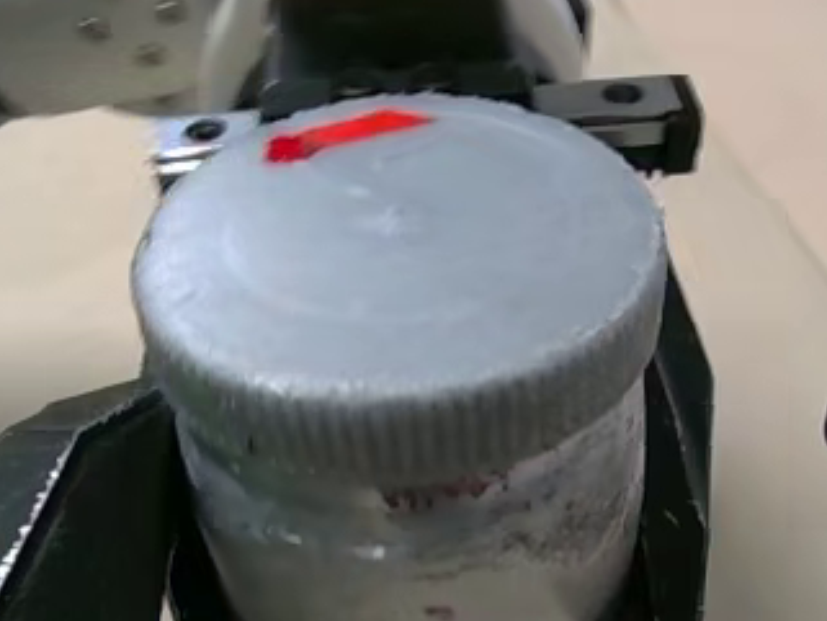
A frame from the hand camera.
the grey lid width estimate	0.042 m
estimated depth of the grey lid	0.077 m
